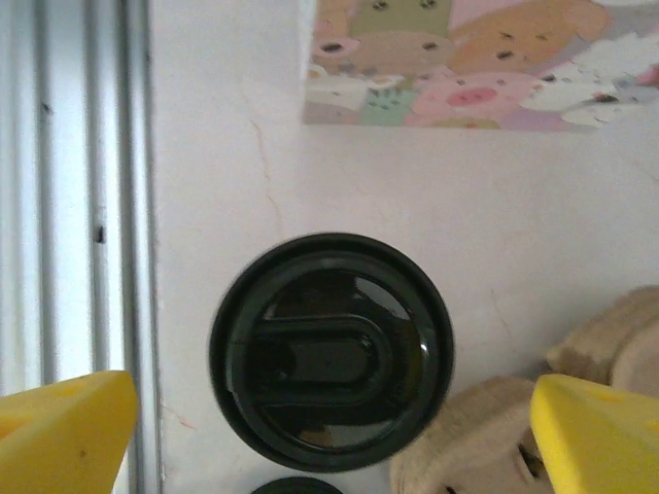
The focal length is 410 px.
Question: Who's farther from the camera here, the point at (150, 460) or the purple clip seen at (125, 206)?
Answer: can't see any purple clip

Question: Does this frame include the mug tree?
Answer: no

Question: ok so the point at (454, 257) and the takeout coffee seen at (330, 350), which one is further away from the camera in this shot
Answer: the point at (454, 257)

